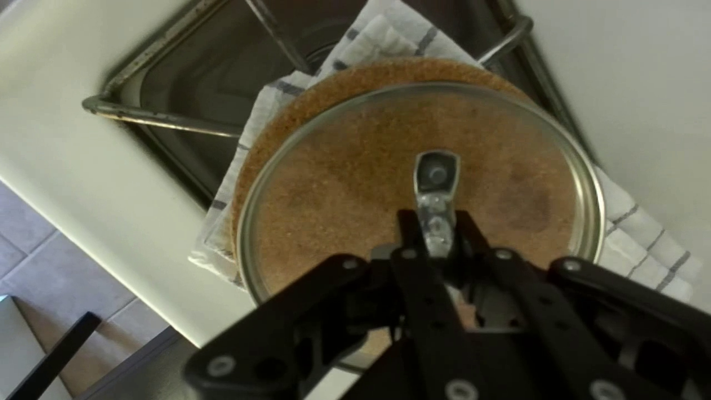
Kindly provide the distance between the tan cork coaster at <405, 71> and point <628, 115>.
Options: 39 mm | 178 mm | 83 mm | 18 mm
178 mm
Range to the tan cork coaster at <405, 71>?
Options: 154 mm | 105 mm | 227 mm
154 mm
How far from the camera would you say point <314, 245> is?
Options: 44 mm | 187 mm | 90 mm | 21 mm
187 mm
I'd like to know which is nearer the camera: point <236, 108> or point <559, 185>.
Options: point <559, 185> | point <236, 108>
point <559, 185>
How distant is point <50, 170> from point <559, 185>?
Options: 286 mm | 493 mm | 848 mm | 1460 mm
286 mm
At what distance from the camera does point <656, 56> appear?
Options: 239 mm | 488 mm
239 mm
Point <50, 170>: less than 100 mm from camera?
Options: Yes | No
No
